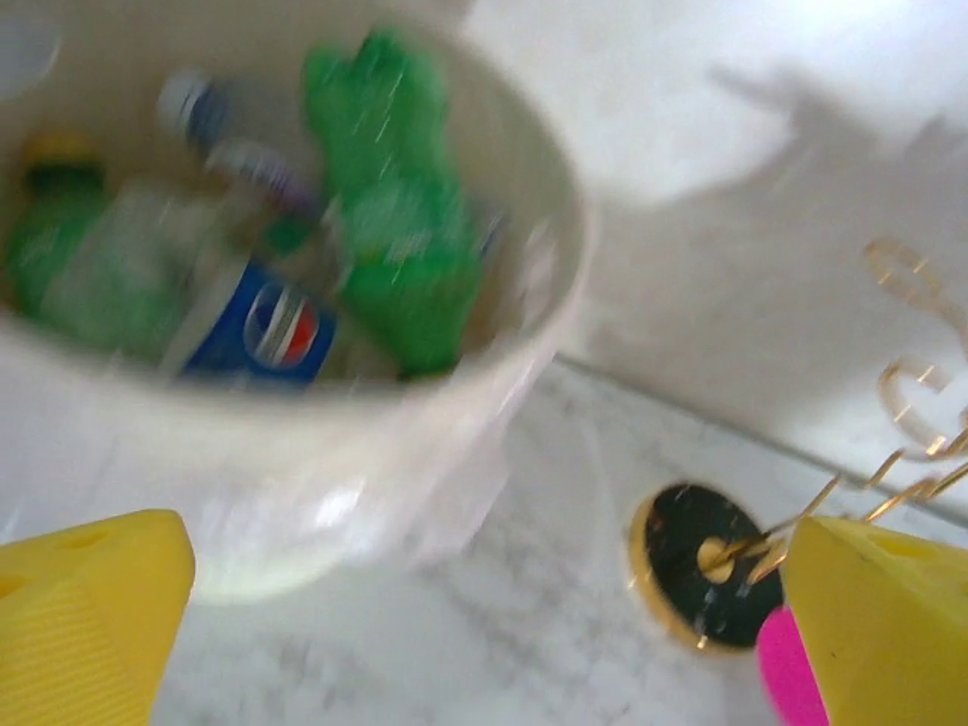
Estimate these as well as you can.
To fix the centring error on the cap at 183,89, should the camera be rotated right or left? left
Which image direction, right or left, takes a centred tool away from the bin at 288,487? right
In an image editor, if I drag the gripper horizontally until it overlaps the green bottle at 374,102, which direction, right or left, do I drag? left
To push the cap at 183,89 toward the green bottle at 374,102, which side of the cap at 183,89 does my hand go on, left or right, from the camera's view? left
